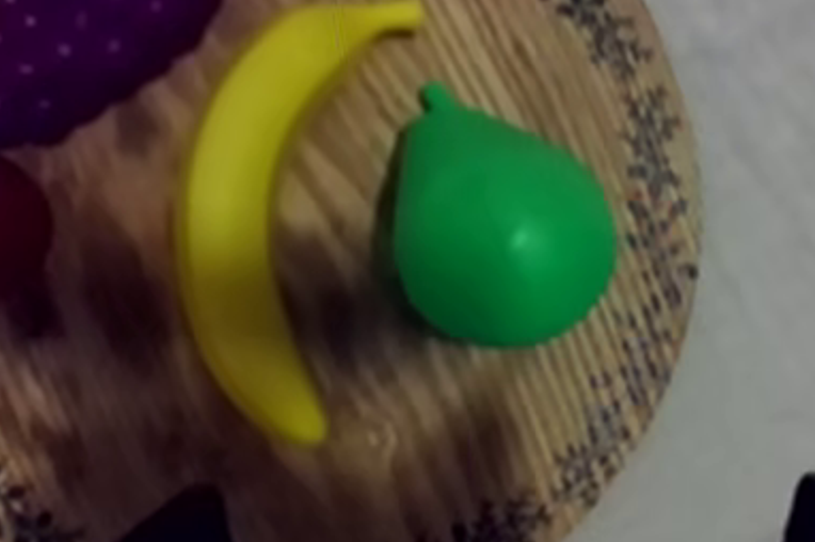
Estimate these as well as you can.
Width of the green toy pear greater than 35 millimeters? Yes.
What's the distance from my viewpoint to the long yellow toy banana, in millimeters? 244 millimeters.
Work out how far the green toy pear is from the camera's viewpoint. (Unit: millimeters) 238 millimeters.
